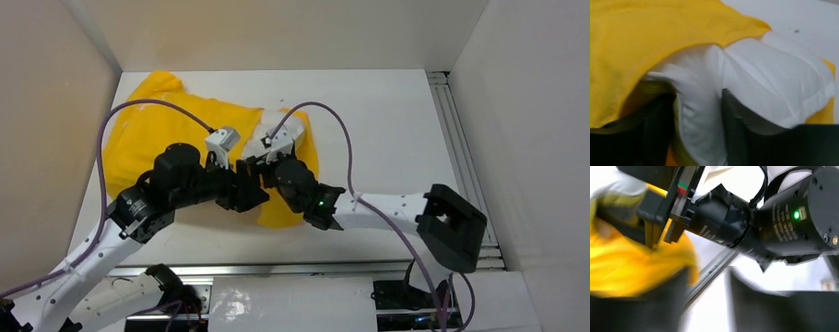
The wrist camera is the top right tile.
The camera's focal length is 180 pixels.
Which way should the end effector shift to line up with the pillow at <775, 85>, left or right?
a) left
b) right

b) right

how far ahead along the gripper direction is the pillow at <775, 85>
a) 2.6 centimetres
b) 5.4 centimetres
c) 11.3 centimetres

a) 2.6 centimetres

